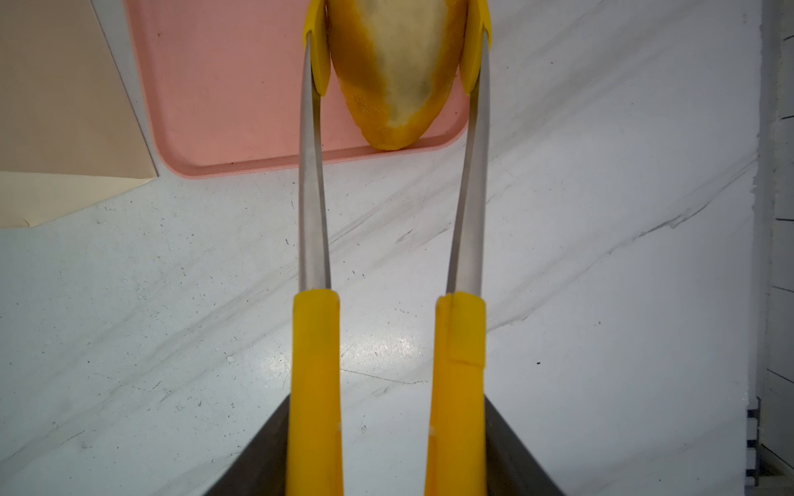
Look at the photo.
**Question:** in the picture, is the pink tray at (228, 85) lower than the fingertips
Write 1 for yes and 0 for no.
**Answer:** 0

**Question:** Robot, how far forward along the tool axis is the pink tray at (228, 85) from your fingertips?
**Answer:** 0.201 meters

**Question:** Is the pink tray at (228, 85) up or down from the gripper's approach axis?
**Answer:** up

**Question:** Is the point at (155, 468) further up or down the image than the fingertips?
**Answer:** down

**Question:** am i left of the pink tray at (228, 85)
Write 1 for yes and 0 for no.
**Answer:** 0

